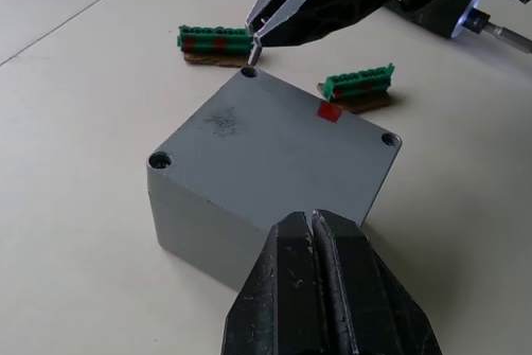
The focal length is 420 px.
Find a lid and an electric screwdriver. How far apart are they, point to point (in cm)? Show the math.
Lid: pixel (270, 138), depth ≈ 16.2 cm
Electric screwdriver: pixel (497, 28), depth ≈ 31.9 cm
Difference in the image plane ≈ 20.5 cm
Depth difference = 31.9 - 16.2 = 15.7 cm
Straight-line distance = sqrt(difference in the image plane^2 + depth difference^2) = sqrt(20.5^2 + 15.7^2) = 25.8 cm
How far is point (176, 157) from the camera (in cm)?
15.1
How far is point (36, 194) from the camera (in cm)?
19.5
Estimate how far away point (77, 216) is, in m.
0.191
